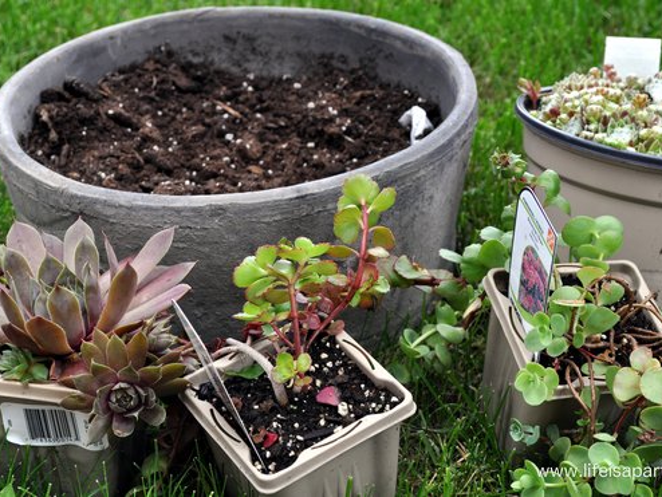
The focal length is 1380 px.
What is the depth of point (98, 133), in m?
1.124
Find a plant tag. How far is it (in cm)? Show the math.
Pixel: (531, 257)
Edge pixels: (528, 331), (532, 192)
Apparent span = sqrt((532 - 528)^2 + (331 - 192)^2) = 139 px
True span: about 8.6 cm
Depth = focal length * true span / apparent span = 1380 * 8.6 / 139 = 85.4 cm
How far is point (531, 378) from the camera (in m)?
0.839
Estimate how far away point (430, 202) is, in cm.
100.5
